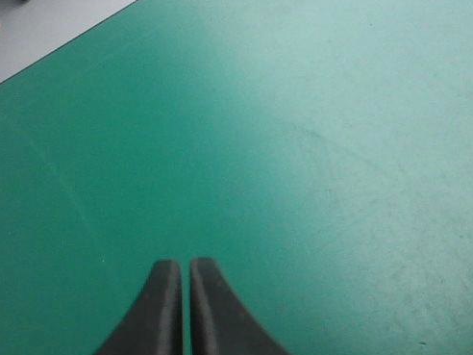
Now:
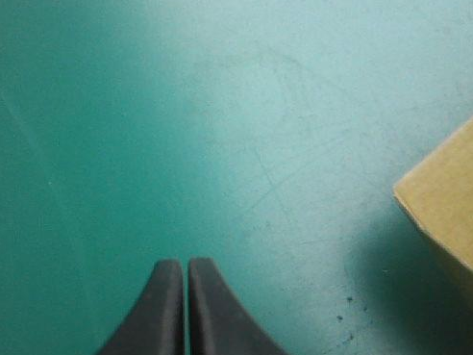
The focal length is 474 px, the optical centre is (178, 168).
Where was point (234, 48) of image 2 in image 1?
[261, 127]
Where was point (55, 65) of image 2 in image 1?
[105, 154]
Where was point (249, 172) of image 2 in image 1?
[280, 246]
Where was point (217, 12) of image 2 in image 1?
[245, 94]
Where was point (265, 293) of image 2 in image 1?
out of view
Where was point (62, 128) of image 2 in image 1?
[112, 210]
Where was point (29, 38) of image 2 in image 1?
[83, 130]
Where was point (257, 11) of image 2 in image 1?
[281, 90]
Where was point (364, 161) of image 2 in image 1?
[393, 231]
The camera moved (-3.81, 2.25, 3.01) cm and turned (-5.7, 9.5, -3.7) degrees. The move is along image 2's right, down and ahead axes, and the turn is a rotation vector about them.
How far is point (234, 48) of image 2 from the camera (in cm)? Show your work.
In image 1: (261, 127)
Lens distortion: small
Without the rotation = (261, 127) rotated by (5.7, -9.5, 3.7) degrees = (186, 83)
Disparity in x = 186 − 234 = -48 px
Pixels from centre = 186 − 178 = 8 px
Depth = (focal length × move right − pixels from centre × move ahead) / disparity = (474 × (-3.81) − 8 × 3.01) / (-48) = (-1805.94 − 24.08) / (-48) = -1830.02 / (-48) = 38.1 cm
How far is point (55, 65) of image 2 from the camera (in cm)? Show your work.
In image 1: (105, 154)
Lens distortion: small
Without the rotation = (105, 154) rotated by (5.7, -9.5, 3.7) degrees = (23, 97)
Disparity in x = 23 − 55 = -32 px
Pixels from centre = 23 − 178 = -155 px
Depth = (focal length × move right − pixels from centre × move ahead) / disparity = (474 × (-3.81) − (-155) × 3.01) / (-32) = (-1805.94 − (-466.55)) / (-32) = -1339.39 / (-32) = 41.9 cm
